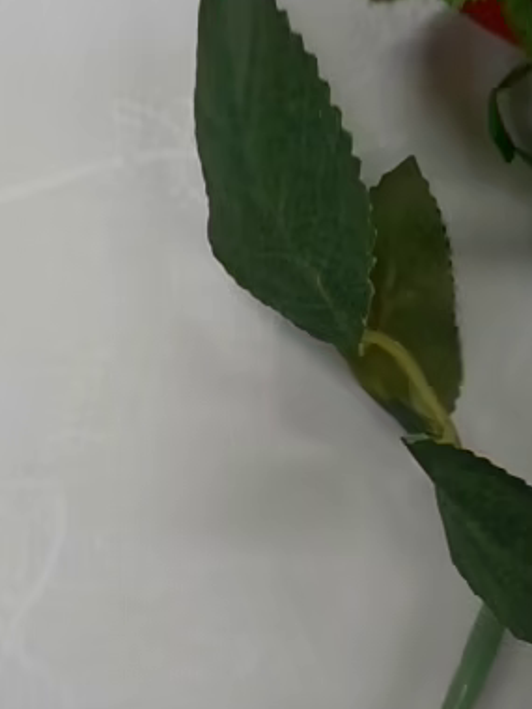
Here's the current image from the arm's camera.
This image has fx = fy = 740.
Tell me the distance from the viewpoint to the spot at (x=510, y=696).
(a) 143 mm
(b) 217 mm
(a) 143 mm
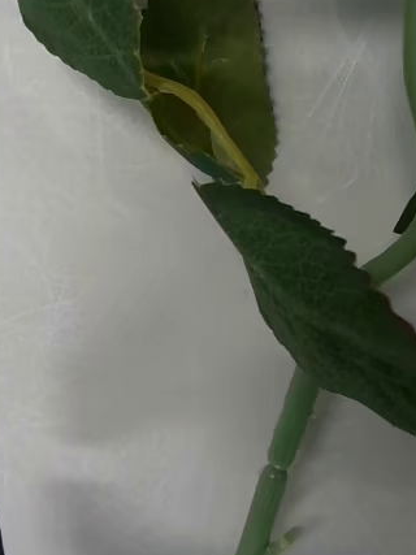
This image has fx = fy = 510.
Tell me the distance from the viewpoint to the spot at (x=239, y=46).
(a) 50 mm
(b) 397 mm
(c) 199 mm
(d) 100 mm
(d) 100 mm
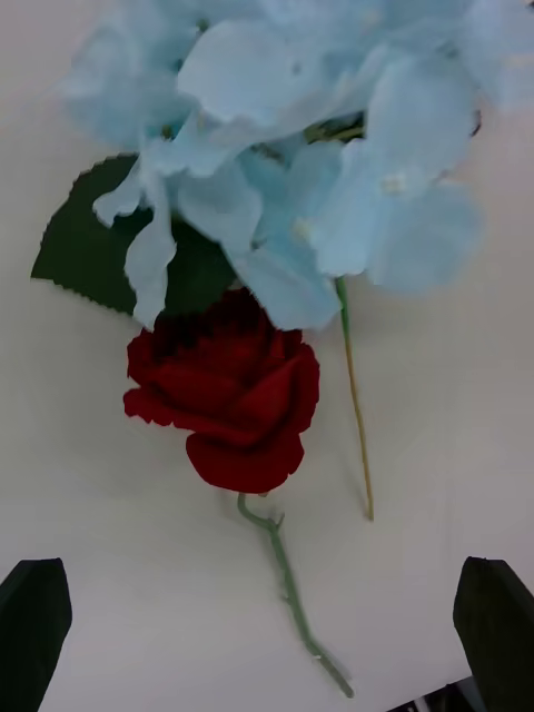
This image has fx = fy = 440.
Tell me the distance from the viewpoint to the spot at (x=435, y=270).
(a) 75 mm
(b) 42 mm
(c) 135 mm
(c) 135 mm
